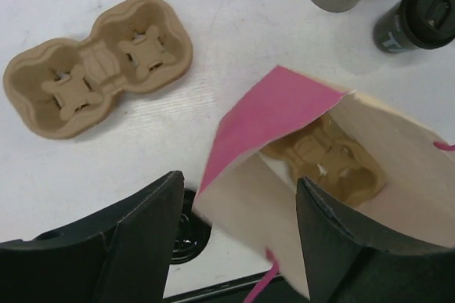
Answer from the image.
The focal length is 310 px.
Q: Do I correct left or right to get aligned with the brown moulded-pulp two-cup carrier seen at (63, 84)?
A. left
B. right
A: A
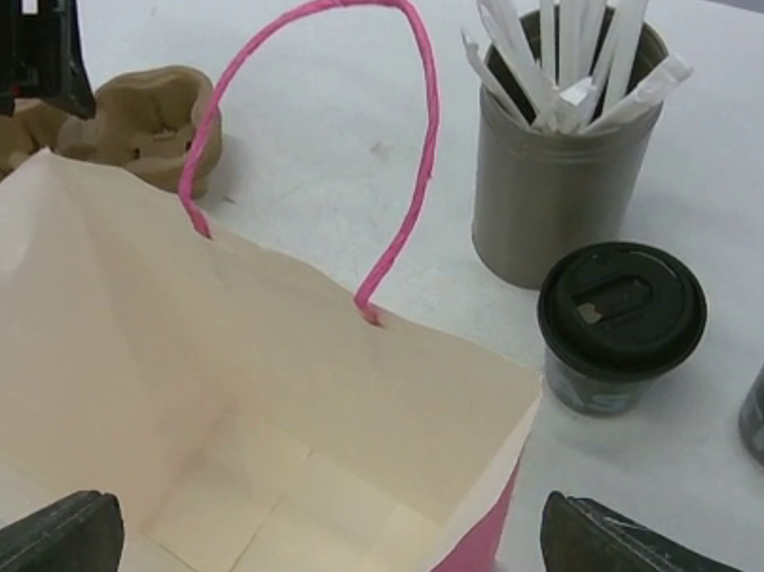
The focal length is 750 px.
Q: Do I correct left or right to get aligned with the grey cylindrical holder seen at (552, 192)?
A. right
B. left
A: A
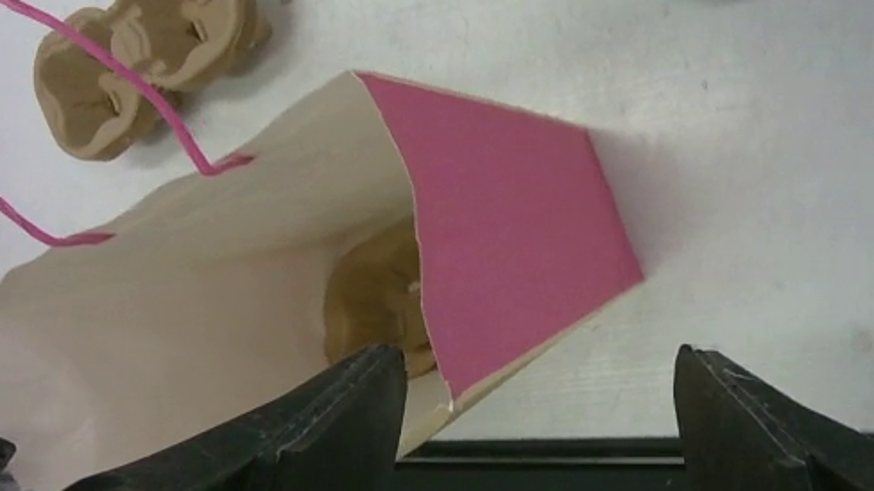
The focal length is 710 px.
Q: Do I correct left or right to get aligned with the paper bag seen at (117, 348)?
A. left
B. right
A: A
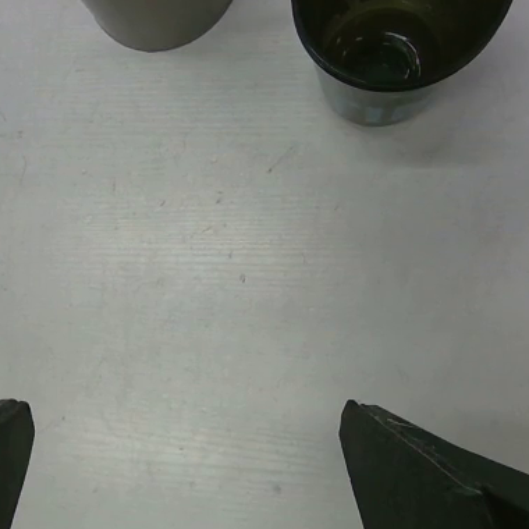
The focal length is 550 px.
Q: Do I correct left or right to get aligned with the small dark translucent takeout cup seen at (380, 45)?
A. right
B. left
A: A
